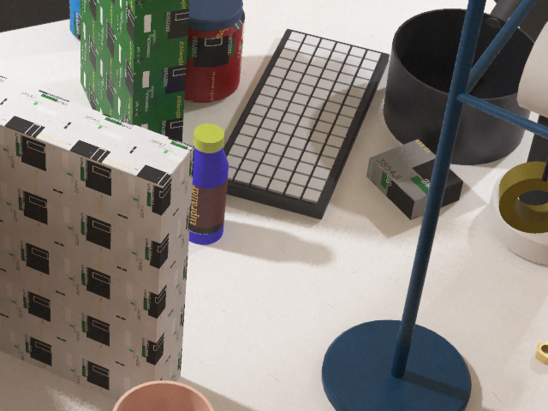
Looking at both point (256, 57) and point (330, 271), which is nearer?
point (330, 271)

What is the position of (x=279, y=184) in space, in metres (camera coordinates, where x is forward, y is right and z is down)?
(1.546, 0.006, -0.022)

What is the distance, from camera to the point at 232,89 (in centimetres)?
166.7

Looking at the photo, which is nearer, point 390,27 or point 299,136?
point 299,136

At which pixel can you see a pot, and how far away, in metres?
[434,66], 1.727 metres

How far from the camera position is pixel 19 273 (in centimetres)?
127.9

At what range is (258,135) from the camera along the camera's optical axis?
1.603m

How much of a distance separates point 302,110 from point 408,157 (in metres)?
0.143

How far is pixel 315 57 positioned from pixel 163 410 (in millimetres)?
614

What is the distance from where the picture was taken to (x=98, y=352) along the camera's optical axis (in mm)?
1299

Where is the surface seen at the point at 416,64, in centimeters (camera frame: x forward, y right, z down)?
(171.4, 16.9, -16.7)

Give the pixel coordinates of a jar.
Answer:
[214,49]

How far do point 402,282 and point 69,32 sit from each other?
54.3 centimetres

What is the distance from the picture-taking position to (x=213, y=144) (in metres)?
1.411

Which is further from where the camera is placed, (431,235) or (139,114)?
(139,114)

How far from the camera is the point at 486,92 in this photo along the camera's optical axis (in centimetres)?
171.7

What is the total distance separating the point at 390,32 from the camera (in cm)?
179.6

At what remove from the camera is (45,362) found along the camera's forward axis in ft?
4.410

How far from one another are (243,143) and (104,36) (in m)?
0.196
